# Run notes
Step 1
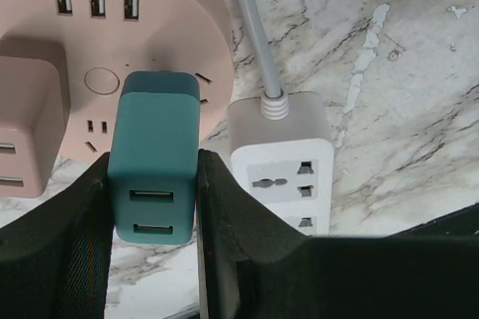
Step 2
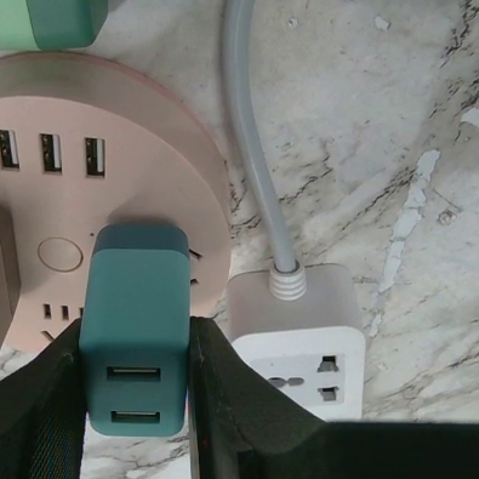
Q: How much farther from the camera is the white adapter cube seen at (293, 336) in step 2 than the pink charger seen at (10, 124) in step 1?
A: 2.0 inches
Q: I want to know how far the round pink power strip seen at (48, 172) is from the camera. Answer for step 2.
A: About 5.7 inches
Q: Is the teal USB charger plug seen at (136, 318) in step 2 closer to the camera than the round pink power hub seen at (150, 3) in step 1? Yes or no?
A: Yes
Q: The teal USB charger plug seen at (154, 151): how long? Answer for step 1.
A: About 2.2 inches
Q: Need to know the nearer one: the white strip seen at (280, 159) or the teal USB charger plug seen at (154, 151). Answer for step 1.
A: The teal USB charger plug
